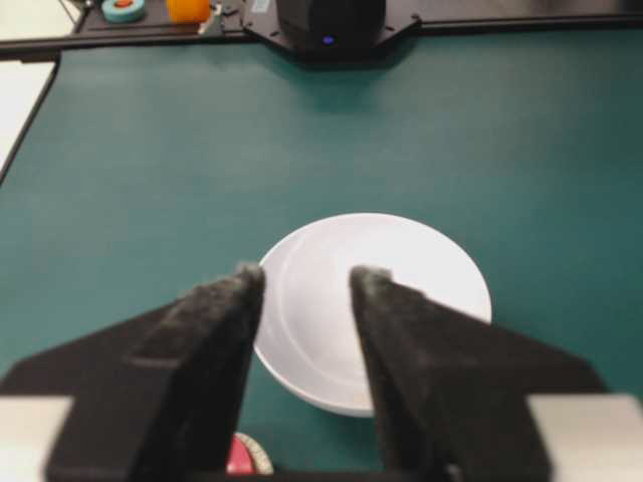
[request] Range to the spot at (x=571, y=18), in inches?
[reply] Depth: 28.8 inches.
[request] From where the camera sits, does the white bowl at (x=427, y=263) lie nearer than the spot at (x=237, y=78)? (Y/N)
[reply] Y
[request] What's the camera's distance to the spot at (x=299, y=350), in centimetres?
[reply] About 43.2 centimetres.
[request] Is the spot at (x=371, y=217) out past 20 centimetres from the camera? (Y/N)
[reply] Y
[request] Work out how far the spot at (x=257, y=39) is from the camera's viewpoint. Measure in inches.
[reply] 28.2 inches.
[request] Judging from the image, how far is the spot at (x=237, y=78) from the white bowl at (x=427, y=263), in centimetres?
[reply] Around 34.7 centimetres, point to point.
